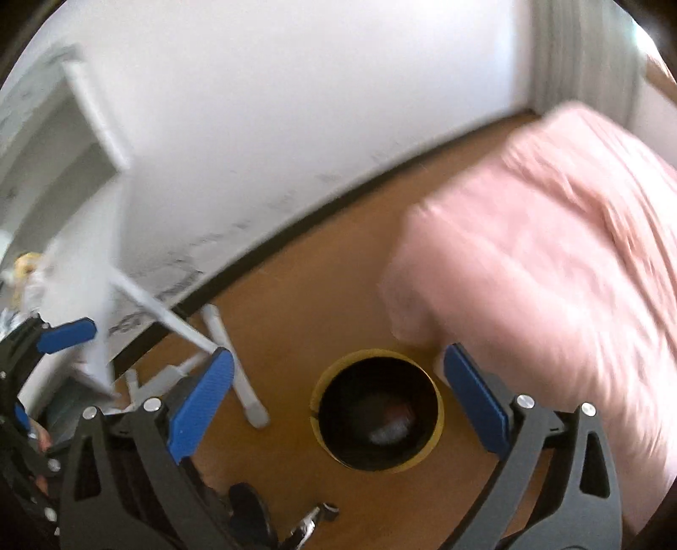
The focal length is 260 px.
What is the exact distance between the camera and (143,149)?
502mm

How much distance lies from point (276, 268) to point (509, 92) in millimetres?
2126

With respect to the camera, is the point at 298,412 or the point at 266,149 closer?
the point at 298,412

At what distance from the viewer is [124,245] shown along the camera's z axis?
2.031 feet

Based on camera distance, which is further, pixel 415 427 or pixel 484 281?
pixel 415 427

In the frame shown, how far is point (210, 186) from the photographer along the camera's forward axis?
71.8 centimetres

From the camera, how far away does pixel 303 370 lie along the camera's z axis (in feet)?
2.468

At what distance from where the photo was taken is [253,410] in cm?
67.4

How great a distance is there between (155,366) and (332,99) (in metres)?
1.258

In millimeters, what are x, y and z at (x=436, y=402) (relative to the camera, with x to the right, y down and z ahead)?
(180, 238, 425)

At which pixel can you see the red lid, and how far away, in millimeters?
(400, 413), 591 millimeters

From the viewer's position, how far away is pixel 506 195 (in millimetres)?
444

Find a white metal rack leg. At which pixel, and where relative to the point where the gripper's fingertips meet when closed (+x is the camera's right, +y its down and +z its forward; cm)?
(244, 389), offset (-30.3, 31.6, 59.2)

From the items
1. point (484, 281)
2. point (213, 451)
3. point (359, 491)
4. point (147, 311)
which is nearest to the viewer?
point (484, 281)

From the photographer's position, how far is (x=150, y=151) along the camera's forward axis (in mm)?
519

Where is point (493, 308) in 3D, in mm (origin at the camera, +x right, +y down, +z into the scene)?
(211, 44, 313)

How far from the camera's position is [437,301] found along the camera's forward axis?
0.376 metres

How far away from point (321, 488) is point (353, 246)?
0.847 metres

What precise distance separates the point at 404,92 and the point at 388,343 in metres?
1.024
